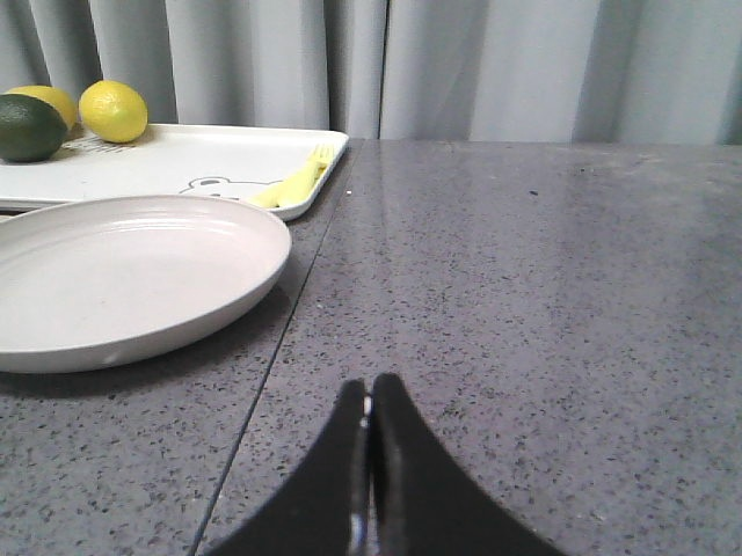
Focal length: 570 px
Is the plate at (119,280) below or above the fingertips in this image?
above
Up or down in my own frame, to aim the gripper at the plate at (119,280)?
down
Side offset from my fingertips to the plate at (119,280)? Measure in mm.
left: 154
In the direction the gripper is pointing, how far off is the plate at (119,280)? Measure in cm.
22.2
